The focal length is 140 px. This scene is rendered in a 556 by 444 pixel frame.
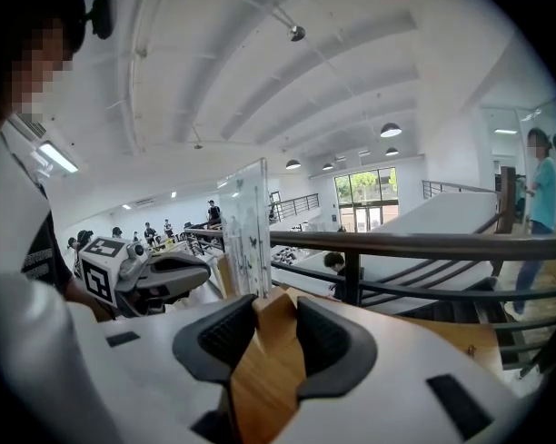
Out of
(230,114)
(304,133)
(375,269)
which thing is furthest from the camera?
(304,133)

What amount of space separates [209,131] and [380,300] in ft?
18.785

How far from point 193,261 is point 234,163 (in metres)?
5.349

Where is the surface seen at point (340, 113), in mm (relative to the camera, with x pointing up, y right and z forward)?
(3350, 1899, 3423)

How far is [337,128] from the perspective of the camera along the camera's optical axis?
4.189 m

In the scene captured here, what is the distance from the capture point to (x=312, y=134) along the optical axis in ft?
15.421

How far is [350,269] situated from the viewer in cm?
52.8

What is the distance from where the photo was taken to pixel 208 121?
3017 millimetres

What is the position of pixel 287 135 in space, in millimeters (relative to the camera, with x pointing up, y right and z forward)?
(3186, 345, 4618)

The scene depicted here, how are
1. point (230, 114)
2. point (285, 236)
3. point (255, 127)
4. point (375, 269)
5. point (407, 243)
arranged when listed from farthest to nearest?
1. point (255, 127)
2. point (230, 114)
3. point (375, 269)
4. point (285, 236)
5. point (407, 243)

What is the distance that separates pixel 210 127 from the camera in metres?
3.346

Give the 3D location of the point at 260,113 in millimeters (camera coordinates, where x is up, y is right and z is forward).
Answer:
(3045, -500, 3311)

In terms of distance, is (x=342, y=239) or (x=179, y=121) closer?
(x=342, y=239)

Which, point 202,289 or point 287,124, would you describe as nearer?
point 202,289

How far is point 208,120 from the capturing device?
2.988 metres

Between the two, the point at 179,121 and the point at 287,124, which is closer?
the point at 179,121

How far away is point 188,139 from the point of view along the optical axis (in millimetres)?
3312

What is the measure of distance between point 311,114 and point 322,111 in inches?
13.03

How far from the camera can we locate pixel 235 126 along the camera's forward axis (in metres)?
3.543

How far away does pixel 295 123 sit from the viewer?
3.774 meters

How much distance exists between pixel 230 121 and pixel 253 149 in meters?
1.746

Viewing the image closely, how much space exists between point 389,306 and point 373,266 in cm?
71.0

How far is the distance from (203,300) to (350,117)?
239.78 inches
